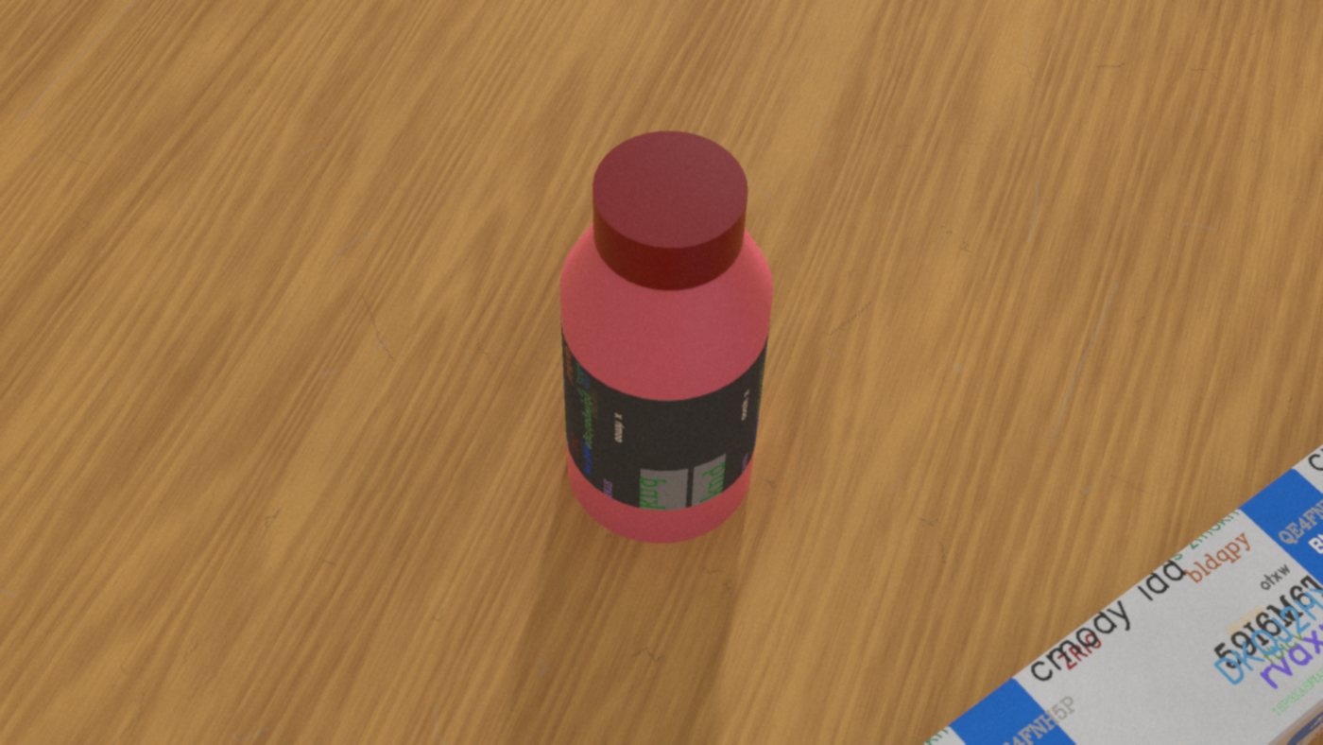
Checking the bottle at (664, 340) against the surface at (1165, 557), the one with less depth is the bottle at (664, 340).
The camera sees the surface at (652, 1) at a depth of 50.3 centimeters.
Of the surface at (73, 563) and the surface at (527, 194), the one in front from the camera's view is the surface at (73, 563).
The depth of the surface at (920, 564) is 39.5 centimeters.
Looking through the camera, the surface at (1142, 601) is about 34.3 centimeters away.
